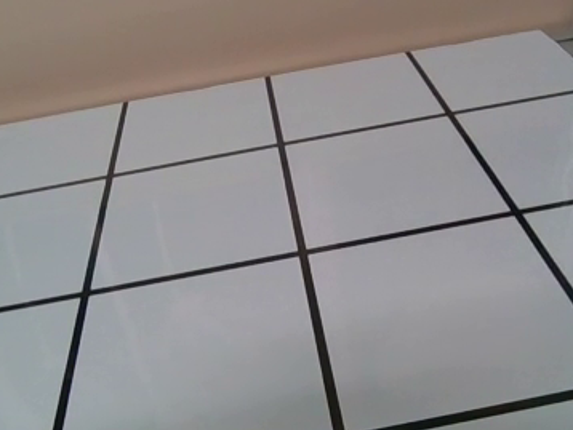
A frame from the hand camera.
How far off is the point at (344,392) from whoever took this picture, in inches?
8.8
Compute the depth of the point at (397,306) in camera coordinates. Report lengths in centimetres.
25.3
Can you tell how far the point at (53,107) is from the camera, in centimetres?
47.7
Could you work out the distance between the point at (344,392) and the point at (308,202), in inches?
4.7
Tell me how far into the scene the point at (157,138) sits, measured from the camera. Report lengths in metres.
0.398
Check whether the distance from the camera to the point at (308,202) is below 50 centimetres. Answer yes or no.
Yes.
